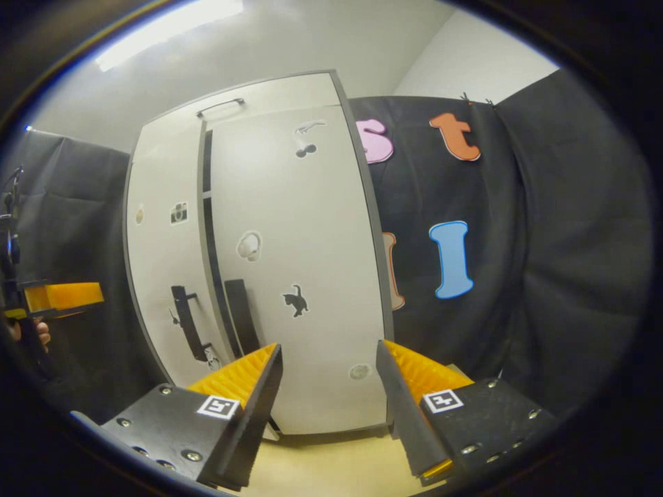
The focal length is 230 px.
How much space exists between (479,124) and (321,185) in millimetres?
916

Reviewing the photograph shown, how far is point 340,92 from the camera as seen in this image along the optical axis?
1.139 feet

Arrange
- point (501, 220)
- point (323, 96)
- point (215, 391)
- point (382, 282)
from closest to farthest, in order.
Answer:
1. point (215, 391)
2. point (382, 282)
3. point (323, 96)
4. point (501, 220)

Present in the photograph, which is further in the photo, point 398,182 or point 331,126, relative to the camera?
point 398,182

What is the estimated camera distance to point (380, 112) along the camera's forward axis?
0.769 m

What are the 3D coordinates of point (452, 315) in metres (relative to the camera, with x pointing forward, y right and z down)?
(0.748, 0.482, 0.294)

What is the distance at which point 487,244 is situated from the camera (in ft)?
2.275

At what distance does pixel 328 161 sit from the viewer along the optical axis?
1.026 feet

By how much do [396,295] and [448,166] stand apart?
1.954 feet

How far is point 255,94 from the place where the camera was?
35.8cm

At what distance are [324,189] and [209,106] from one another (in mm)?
390

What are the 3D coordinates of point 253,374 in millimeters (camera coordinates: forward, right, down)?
(98, -43, 79)

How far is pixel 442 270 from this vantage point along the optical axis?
742mm

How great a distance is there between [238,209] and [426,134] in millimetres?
808

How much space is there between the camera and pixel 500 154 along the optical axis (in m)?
0.648

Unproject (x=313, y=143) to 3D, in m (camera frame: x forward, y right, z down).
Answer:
(0.316, -0.028, -0.190)

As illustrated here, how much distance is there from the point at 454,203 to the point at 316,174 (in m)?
0.629

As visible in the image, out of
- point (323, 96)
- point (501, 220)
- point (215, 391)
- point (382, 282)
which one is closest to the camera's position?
point (215, 391)

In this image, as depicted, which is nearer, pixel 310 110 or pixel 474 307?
pixel 310 110

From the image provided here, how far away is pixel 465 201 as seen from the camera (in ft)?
2.321

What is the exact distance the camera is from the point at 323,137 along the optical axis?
0.315 meters

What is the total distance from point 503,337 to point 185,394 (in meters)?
1.150

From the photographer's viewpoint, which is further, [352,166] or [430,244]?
[430,244]
